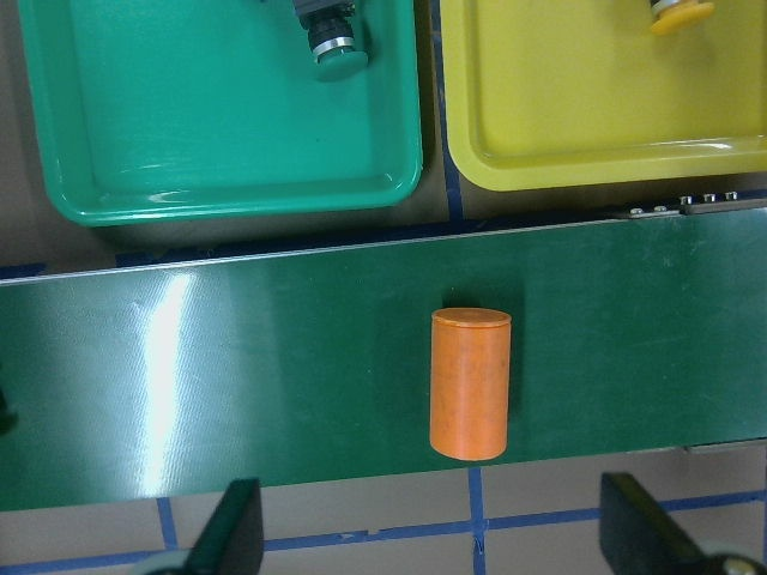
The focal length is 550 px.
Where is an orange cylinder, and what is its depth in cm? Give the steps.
Pixel: (470, 336)
Edges: (468, 460), (472, 308)
Apparent size = √((472 − 468)² + (460 − 308)²) = 152 px
Real size ≈ 8.8 cm
Distance = focal length × real size ÷ apparent size = 550 × 8.8 ÷ 152 = 31.8 cm
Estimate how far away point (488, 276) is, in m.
0.34
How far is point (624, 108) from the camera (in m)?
0.39
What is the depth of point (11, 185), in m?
0.39
